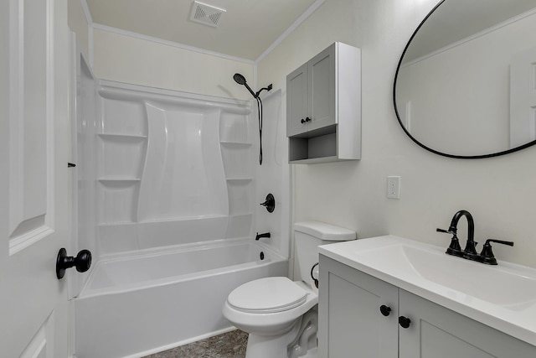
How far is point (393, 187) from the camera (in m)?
1.28
